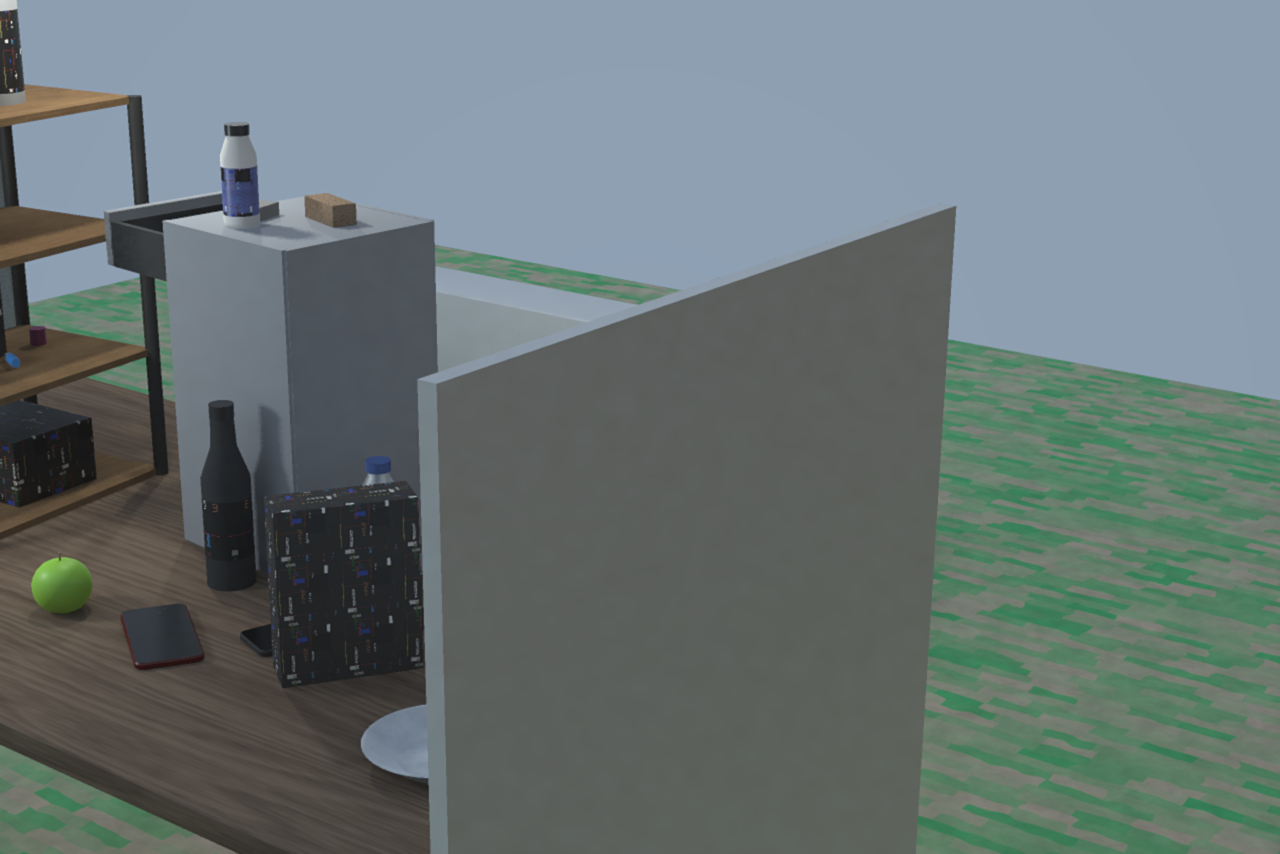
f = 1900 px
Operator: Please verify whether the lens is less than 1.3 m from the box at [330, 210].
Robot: No
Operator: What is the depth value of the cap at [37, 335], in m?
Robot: 2.66
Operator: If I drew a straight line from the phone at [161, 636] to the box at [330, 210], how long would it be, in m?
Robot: 0.55
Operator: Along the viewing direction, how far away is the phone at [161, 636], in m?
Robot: 2.17
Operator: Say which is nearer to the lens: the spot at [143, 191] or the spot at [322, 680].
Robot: spot at [322, 680]
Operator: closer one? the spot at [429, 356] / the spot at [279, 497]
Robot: spot at [279, 497]
